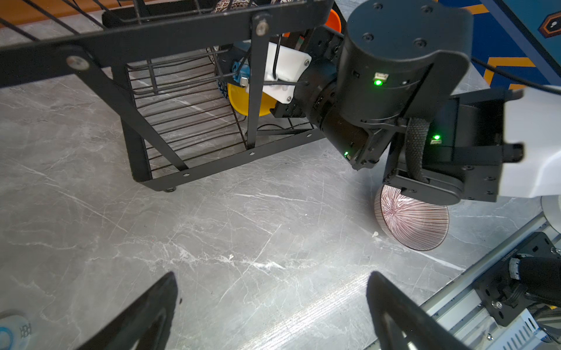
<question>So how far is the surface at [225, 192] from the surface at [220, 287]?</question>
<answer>~13.2 cm</answer>
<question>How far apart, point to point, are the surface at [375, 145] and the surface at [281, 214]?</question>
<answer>~19.2 cm</answer>
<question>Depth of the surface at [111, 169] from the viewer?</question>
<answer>~30.9 cm</answer>
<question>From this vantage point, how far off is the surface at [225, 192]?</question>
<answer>~32.4 cm</answer>
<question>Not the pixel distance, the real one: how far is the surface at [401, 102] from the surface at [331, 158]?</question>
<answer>~23.7 cm</answer>
